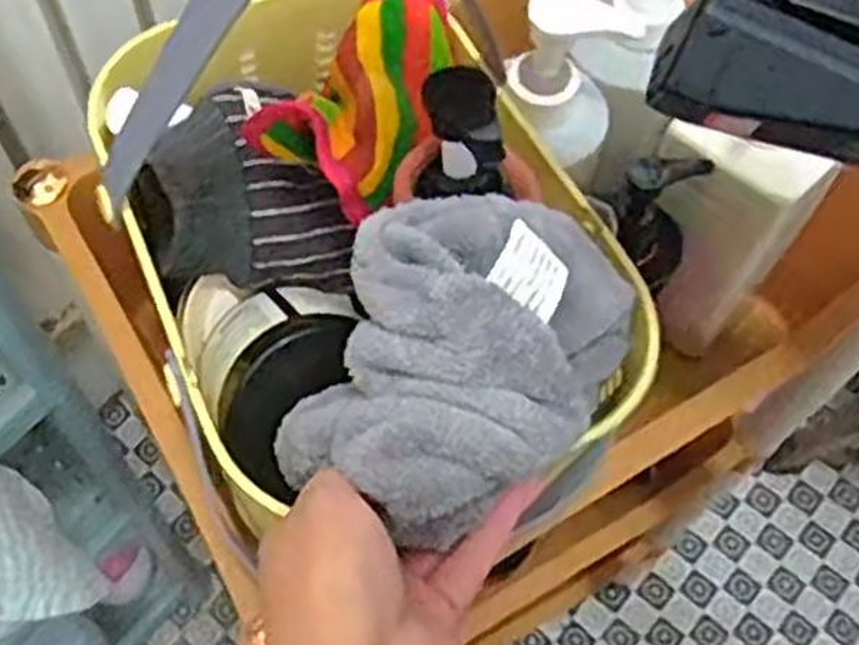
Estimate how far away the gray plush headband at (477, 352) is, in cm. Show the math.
Opposite edges: (537, 203), (400, 549)
Real size: about 13.8 cm
Apparent size = sqrt((537 - 400)^2 + (549 - 203)^2) = 372 px
Focal length: about 980 px
Depth = focal length * real size / apparent size = 980 * 13.8 / 372 = 36.4 cm
